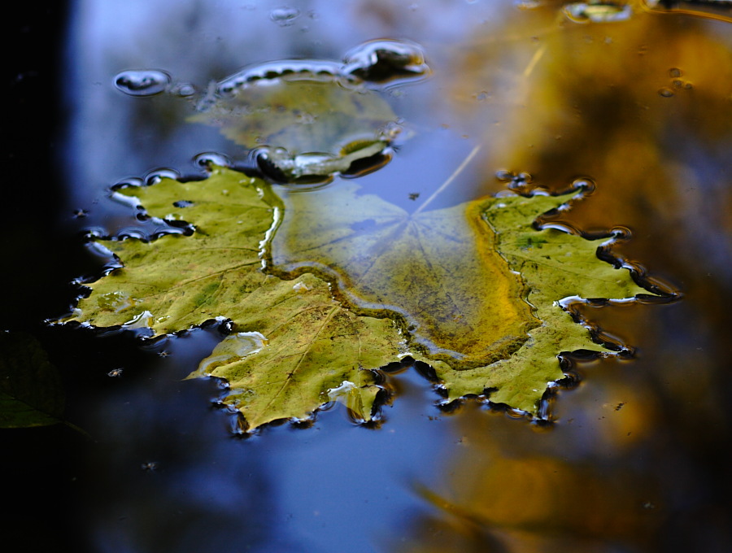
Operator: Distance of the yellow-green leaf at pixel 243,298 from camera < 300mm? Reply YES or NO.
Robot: YES
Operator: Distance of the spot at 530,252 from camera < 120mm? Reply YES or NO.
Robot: NO
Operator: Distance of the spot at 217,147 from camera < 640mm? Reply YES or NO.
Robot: YES
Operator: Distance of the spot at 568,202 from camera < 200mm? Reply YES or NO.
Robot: NO
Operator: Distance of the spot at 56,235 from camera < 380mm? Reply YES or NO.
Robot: YES
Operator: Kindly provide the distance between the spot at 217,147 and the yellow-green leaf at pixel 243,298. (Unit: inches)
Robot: 2.7in
